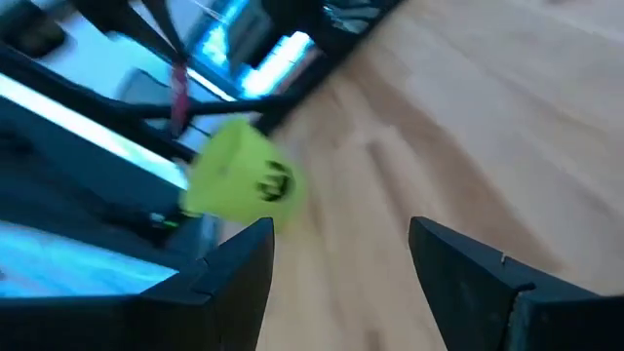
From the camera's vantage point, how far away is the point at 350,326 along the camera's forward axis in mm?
291

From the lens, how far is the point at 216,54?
3.045 m

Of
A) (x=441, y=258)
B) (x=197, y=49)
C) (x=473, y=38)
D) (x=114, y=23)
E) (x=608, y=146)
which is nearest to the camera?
(x=441, y=258)

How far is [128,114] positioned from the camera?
55.0cm

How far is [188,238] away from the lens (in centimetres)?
264.7

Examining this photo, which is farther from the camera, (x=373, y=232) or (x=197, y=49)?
(x=197, y=49)

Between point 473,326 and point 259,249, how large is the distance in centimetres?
5.5

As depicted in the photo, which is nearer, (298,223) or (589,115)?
(589,115)

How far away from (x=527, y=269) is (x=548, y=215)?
0.621 ft

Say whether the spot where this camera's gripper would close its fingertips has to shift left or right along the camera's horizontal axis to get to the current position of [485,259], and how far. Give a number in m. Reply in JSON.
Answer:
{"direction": "right", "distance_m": 0.028}

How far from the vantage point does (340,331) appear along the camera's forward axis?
0.295 metres

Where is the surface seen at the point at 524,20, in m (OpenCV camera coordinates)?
(0.207, -0.156, 0.314)

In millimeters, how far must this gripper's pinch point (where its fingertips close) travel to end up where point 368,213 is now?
238

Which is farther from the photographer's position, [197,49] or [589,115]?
[197,49]

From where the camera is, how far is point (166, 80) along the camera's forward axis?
9.926ft

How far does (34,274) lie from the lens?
5.738ft

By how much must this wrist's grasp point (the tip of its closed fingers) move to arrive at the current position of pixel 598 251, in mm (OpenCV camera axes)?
(160, 27, 82)

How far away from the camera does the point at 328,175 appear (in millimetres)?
427

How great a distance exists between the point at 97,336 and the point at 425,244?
3.19 inches

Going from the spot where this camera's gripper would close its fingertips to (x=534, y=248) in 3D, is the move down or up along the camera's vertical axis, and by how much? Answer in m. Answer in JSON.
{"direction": "down", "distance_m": 0.031}

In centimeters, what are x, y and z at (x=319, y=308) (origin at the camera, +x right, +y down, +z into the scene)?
(0.1, 13.7, 32.8)

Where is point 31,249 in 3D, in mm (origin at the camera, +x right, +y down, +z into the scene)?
(-1677, 424, 1829)

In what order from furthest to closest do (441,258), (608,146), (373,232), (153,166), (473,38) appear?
(153,166) > (473,38) > (373,232) > (608,146) > (441,258)

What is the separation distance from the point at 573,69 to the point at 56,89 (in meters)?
0.680

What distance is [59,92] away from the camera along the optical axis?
506 mm

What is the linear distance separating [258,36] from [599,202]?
0.815 meters

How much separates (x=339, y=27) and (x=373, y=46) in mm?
70
